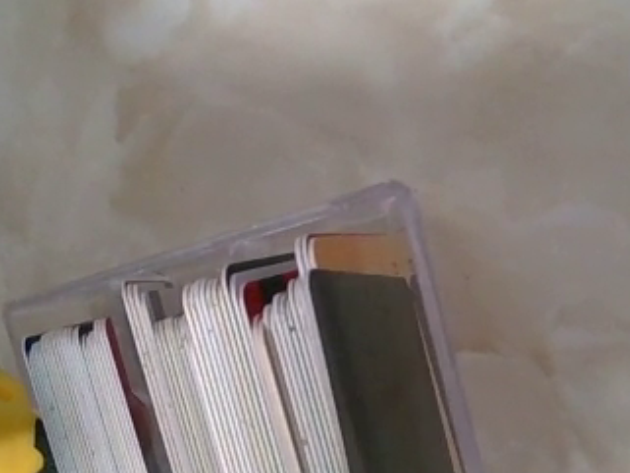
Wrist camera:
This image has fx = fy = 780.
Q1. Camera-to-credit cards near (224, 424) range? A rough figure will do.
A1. 0.12 meters.

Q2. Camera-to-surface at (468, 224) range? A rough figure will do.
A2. 0.17 meters.

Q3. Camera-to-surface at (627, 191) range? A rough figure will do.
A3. 0.16 meters.

